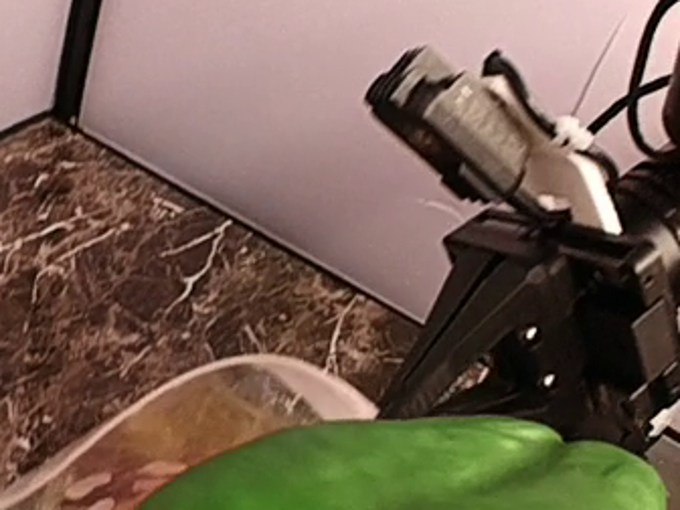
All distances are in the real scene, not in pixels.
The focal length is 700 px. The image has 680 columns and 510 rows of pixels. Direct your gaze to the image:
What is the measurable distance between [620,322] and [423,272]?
618 millimetres

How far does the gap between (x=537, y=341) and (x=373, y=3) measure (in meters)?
0.568

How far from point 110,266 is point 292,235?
265 mm

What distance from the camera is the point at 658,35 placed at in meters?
0.610

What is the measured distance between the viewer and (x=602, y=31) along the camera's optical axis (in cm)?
63.1

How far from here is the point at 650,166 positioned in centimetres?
26.9

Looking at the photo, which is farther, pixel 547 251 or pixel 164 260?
pixel 164 260

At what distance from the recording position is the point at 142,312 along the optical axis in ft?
2.134

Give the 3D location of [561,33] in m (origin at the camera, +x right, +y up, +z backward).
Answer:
(0.221, 0.224, -0.649)

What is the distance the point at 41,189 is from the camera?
734 mm

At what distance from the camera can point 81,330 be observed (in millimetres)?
604

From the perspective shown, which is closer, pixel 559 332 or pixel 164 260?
pixel 559 332

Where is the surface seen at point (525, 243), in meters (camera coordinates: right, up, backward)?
(0.066, 0.004, -0.241)

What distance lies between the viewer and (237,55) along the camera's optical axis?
2.622ft

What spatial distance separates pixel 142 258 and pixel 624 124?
51.6cm

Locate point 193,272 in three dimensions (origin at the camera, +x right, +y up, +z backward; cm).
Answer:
(-15.4, -1.8, -72.1)

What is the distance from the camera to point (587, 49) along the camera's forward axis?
0.646 metres

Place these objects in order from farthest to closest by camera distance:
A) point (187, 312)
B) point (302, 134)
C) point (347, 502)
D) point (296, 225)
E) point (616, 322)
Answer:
point (296, 225) > point (302, 134) > point (187, 312) > point (616, 322) > point (347, 502)

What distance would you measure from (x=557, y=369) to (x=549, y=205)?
0.058 meters

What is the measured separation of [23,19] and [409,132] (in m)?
0.710

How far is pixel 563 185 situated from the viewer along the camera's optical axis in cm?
22.5

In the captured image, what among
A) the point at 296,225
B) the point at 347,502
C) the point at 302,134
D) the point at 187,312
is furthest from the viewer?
the point at 296,225
